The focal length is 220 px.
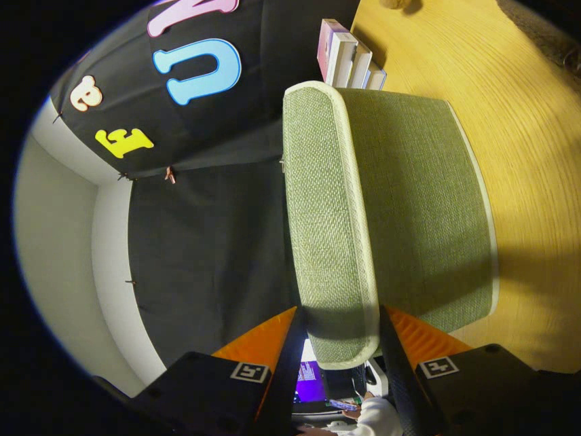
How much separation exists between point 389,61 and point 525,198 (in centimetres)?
35.1

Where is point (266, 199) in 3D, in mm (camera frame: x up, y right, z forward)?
(104, -121, 1094)

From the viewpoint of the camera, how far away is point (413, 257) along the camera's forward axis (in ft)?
0.468

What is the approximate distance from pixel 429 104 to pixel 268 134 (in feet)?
3.112

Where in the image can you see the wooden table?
(566, 191)

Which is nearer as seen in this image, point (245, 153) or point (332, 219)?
point (332, 219)

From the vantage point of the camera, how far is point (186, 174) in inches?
46.42

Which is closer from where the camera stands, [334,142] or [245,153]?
[334,142]

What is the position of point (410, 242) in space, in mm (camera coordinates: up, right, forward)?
(-21, 86, 145)

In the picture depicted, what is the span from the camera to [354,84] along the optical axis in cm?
32.3

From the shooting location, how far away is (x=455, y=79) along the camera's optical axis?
14.5 centimetres

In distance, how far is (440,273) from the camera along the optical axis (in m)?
0.140

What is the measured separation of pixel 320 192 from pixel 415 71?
279 millimetres

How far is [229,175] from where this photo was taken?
3.754 ft

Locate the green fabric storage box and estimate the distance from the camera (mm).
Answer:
(389, 204), 149 mm

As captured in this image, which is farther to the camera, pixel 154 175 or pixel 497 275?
pixel 154 175

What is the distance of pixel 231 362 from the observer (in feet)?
0.237

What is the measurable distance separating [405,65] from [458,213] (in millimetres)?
285

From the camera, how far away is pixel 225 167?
45.58 inches

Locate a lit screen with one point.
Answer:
(309, 382)
